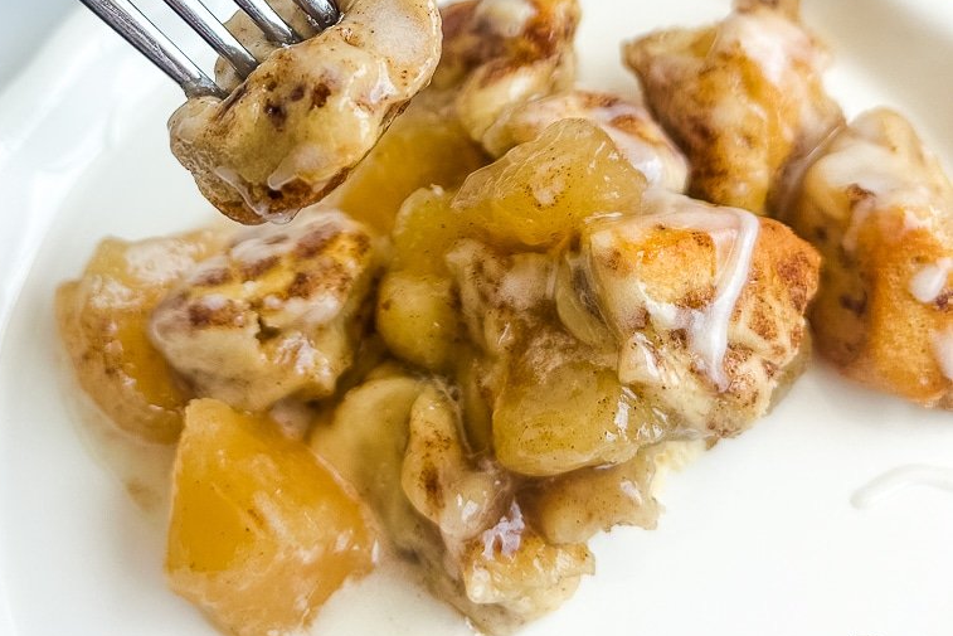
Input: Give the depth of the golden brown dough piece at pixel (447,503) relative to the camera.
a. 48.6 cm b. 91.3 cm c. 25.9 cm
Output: c. 25.9 cm
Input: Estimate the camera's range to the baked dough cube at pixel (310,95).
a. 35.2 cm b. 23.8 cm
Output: b. 23.8 cm
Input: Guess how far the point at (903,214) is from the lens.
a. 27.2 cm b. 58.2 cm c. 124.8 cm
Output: a. 27.2 cm
